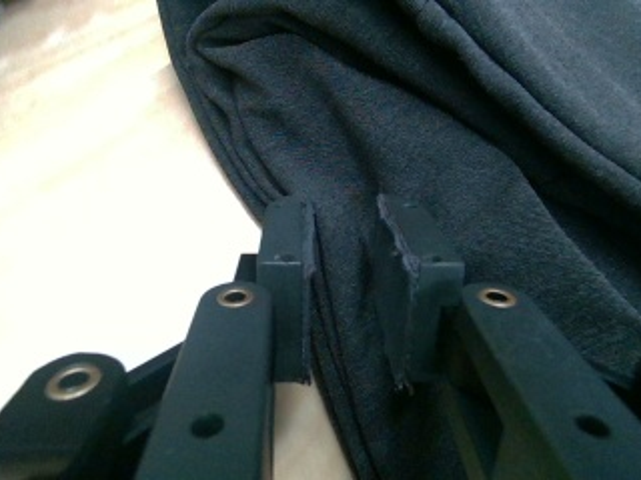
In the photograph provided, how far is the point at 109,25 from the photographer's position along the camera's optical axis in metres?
0.134

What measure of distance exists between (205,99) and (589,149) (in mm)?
91

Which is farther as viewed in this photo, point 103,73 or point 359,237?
point 103,73

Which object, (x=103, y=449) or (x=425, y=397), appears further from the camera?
(x=425, y=397)

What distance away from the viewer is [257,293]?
2.95 inches

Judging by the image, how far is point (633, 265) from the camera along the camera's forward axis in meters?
0.100

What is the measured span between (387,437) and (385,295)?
0.092 feet

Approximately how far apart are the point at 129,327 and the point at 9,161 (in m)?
0.058

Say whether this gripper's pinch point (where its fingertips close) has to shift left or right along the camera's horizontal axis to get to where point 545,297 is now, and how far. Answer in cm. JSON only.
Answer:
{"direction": "right", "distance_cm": 3.8}

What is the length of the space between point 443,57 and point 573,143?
0.035m

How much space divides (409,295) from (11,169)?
0.109 meters

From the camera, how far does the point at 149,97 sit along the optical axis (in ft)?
0.414

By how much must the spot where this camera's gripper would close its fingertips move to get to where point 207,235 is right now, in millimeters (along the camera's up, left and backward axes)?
(3, 38, -1)

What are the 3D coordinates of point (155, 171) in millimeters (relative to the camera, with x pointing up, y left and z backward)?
(19, 45, -118)

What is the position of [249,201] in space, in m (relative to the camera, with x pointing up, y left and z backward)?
(0.009, 0.017, -0.104)

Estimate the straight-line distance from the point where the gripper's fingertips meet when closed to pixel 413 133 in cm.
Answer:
3.2

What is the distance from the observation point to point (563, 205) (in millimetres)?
102

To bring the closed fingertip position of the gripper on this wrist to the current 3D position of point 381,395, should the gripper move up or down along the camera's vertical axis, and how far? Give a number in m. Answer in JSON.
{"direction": "down", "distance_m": 0.029}

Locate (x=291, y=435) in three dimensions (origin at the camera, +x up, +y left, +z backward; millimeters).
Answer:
(-44, 7, -98)

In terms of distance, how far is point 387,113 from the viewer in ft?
0.337

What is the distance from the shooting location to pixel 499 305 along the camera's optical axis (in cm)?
7.3

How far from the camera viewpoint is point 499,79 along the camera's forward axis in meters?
0.095

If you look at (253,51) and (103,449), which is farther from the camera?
(253,51)

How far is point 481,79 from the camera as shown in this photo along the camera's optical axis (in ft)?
0.314

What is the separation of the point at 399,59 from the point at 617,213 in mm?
61

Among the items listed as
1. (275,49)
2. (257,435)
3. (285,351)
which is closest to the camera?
(257,435)

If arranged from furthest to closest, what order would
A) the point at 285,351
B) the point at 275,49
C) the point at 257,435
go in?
the point at 275,49, the point at 285,351, the point at 257,435
